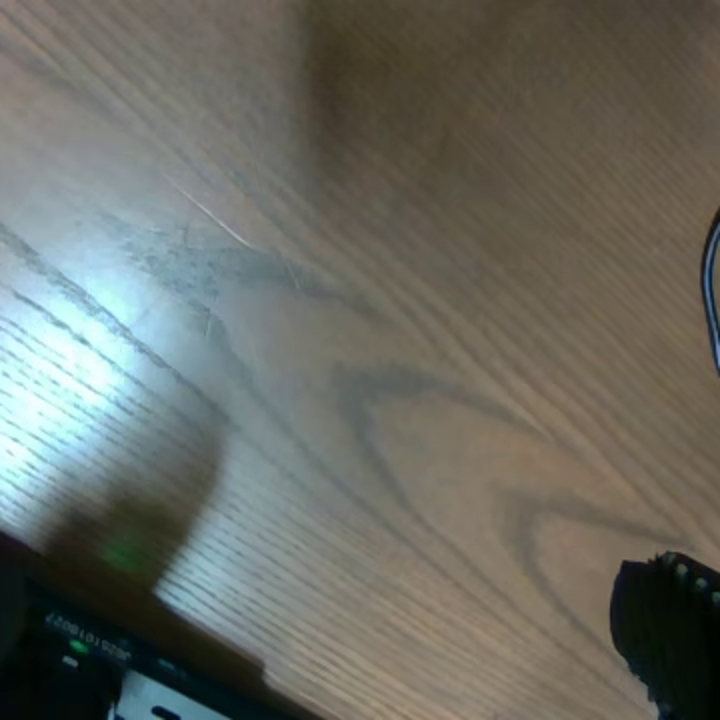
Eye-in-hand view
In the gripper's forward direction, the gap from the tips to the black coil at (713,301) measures 0.215 meters.
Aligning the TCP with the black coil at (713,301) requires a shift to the right.
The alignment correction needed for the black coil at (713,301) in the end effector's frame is 0.185 meters to the right and 0.036 meters down.
